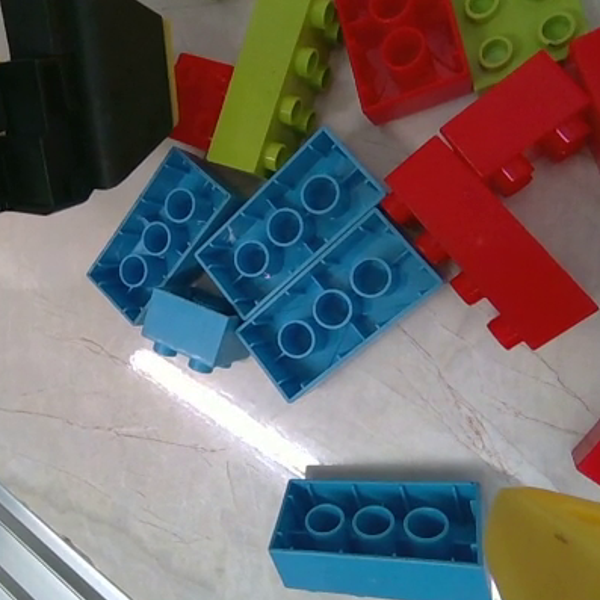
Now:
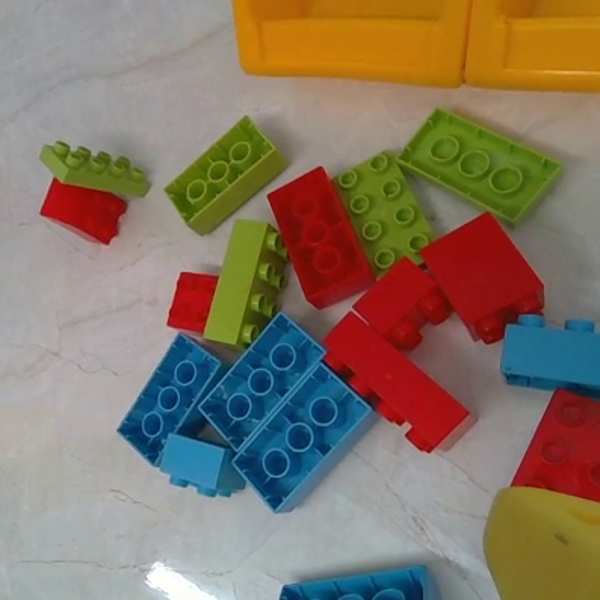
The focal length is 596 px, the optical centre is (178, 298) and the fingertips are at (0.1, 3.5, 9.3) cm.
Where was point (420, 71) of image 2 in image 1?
out of view
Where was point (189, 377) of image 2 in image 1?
[185, 211]
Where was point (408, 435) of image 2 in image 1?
[491, 324]
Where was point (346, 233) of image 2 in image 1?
[440, 5]
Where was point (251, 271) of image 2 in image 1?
[285, 61]
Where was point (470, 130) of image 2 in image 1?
out of view
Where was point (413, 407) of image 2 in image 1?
[507, 288]
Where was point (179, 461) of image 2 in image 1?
[167, 326]
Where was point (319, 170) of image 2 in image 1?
out of view
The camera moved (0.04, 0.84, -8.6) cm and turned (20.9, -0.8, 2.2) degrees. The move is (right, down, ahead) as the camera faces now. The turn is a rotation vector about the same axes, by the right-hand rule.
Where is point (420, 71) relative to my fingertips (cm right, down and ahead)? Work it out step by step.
In image 1: out of view, so can't triangulate
Depth ≈ 27.3 cm
Right of the camera ≈ 11.2 cm
Down from the camera ≈ -10.5 cm
Offset = (right, down, depth) - fingertips = (11.2, -10.5, 27.3) - (0.1, 3.5, 9.3) = (11.1, -14.0, 18.0) cm
Between the fingers? no
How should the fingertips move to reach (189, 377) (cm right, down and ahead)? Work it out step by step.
In image 1: (185, 211)
Lens distortion: small
Corrected for the turn = (185, 211) rotated by (-20.9, 0.8, -2.2) degrees = (194, 431)
Shift in y = 431 - 377 = 54 px
Pixels from centre = 431 - 298 = 133 px
Depth = (focal length × move down - pixels from centre × move ahead) / shift = (596 × 0.84 - 133 × (-8.6)) / 54 = (500.64 - (-1143.8)) / 54 = 1644.44 / 54 = 30.5 cm
Right of the camera = (x - centre x) × depth / focal length = (189 - 178) × 30.5 / 596 = 0.6 cm
Down from the camera = (y - centre y) × depth / focal length = (377 - 298) × 30.5 / 596 = 4.0 cm
Offset = (right, down, depth) - fingertips = (0.6, 4.0, 30.5) - (0.1, 3.5, 9.3) = (0.5, 0.5, 21.2) cm
Between the fingers? no
